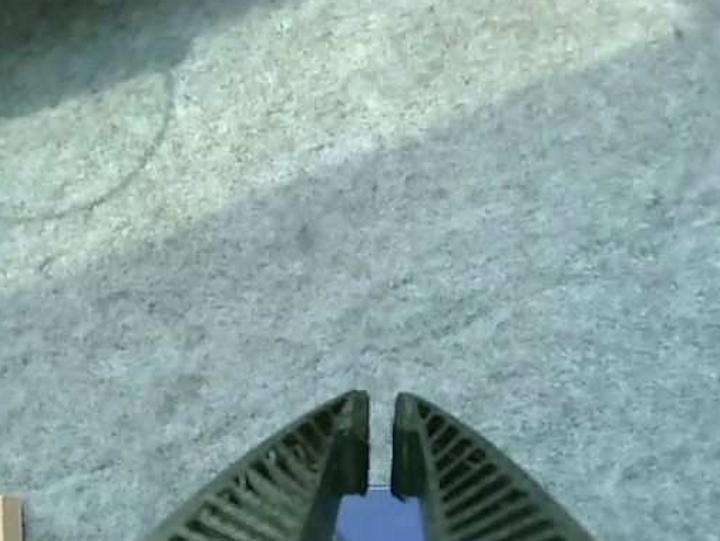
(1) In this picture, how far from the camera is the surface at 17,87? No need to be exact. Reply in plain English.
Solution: Its depth is about 30 cm.
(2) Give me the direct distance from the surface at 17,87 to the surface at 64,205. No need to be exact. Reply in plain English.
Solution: Close to 8 cm.
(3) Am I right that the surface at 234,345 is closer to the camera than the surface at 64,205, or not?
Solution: yes
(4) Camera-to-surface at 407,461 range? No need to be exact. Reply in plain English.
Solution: It's roughly 12 cm from the lens.
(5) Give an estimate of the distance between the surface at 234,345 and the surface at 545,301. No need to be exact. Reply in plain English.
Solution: Close to 10 cm.
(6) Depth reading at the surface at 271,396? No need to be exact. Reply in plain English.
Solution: That's 21 cm.
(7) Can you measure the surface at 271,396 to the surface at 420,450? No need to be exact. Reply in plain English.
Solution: I'd say 10 cm.
